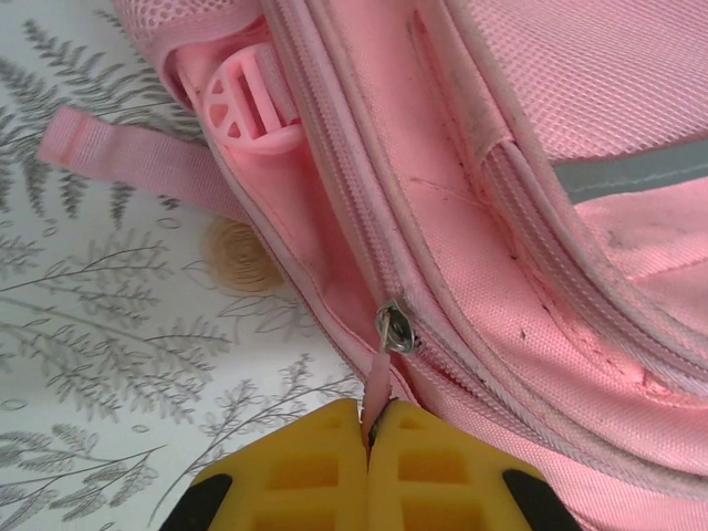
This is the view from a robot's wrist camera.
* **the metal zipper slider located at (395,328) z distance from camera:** 10.5 centimetres
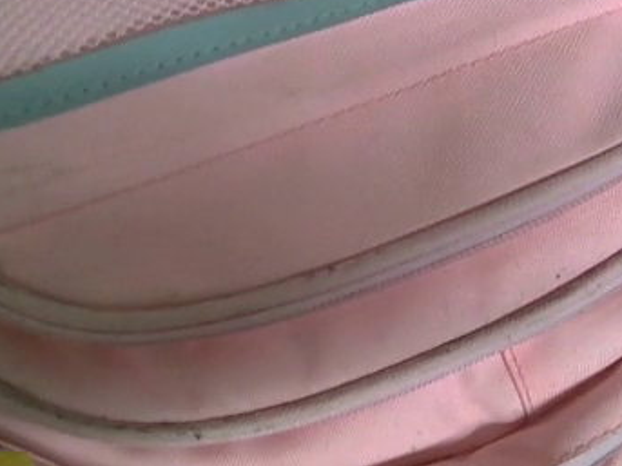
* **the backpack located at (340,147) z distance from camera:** 15.4 centimetres
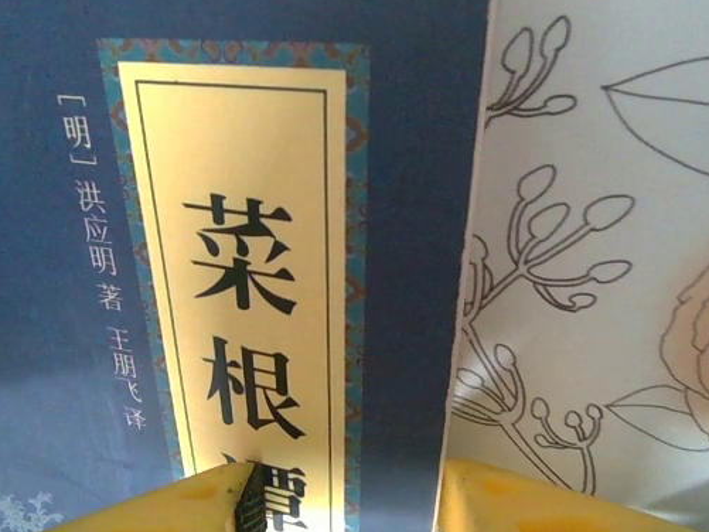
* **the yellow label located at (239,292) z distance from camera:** 7.6 centimetres
